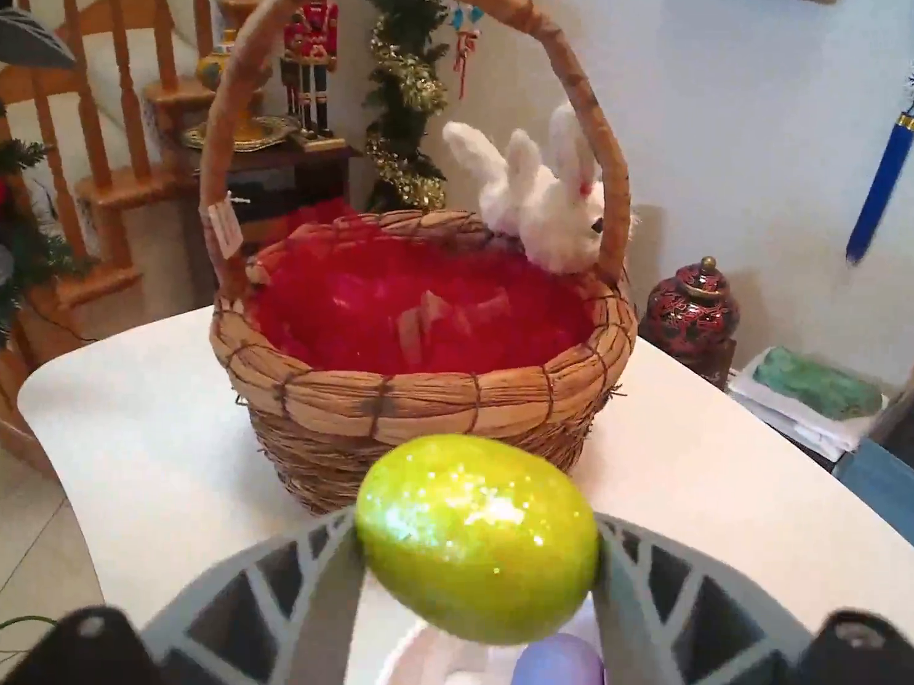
In OpenGL-style texture coordinates with v = 0 at the bottom of the image, which has the greater v, the green egg at 476,531 or the purple egg at 559,675?

The green egg.

In a y-up frame laid over the photo, is the y component of the offset vector from the green egg at 476,531 toward the purple egg at 559,675 negative or positive?

Negative.

